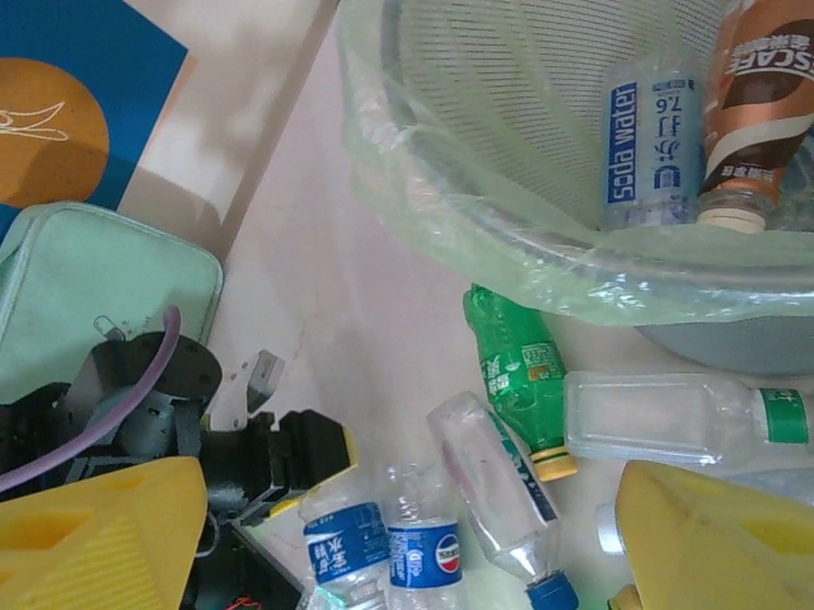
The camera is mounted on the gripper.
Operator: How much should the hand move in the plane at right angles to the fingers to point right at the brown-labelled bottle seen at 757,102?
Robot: Right by 179 millimetres, up by 51 millimetres.
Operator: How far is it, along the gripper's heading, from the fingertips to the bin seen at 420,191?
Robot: Roughly 87 millimetres.
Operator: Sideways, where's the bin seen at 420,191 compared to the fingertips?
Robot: Right by 3 millimetres.
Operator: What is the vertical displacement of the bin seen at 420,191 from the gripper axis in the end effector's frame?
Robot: Up by 34 millimetres.
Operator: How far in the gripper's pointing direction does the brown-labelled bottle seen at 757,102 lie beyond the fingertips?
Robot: Roughly 208 millimetres.
